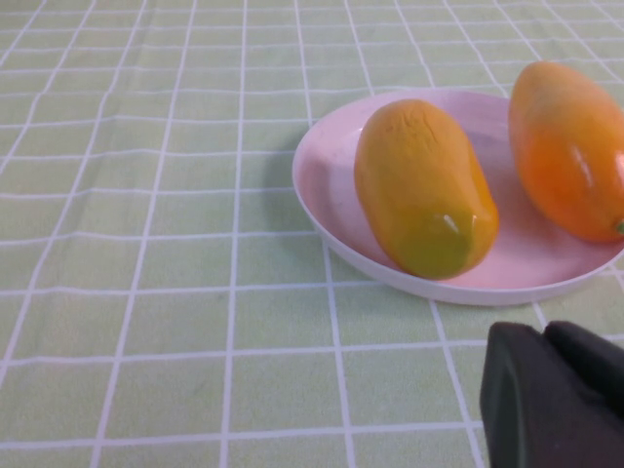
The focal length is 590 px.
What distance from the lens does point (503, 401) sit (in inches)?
3.33

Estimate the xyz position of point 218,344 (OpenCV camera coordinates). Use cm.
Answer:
(-3.9, 4.3, 26.0)

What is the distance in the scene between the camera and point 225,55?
0.464m

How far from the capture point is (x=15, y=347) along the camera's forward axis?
10.14 inches

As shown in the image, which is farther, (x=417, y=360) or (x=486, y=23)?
(x=486, y=23)

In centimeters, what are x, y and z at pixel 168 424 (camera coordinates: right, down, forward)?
(-5.5, 6.9, 23.1)

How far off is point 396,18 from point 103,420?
420mm

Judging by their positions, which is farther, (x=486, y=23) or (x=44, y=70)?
(x=486, y=23)

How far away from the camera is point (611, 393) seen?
0.083 meters

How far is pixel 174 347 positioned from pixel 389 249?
105 mm

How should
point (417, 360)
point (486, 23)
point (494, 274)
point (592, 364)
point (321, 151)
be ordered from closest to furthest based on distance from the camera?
point (592, 364)
point (417, 360)
point (494, 274)
point (321, 151)
point (486, 23)

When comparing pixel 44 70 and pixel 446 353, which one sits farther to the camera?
pixel 44 70

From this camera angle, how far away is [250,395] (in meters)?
0.241

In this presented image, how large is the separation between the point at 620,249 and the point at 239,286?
0.598ft

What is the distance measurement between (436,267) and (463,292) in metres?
0.018

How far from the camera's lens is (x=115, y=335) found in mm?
263

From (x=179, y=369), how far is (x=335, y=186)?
143mm

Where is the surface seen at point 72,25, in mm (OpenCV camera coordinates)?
(-199, -187, 503)

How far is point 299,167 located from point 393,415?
0.154 meters

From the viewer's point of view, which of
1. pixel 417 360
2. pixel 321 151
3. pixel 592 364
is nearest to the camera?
pixel 592 364

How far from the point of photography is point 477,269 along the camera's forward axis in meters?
0.292

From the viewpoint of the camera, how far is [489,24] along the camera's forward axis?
507mm

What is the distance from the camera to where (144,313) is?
272mm
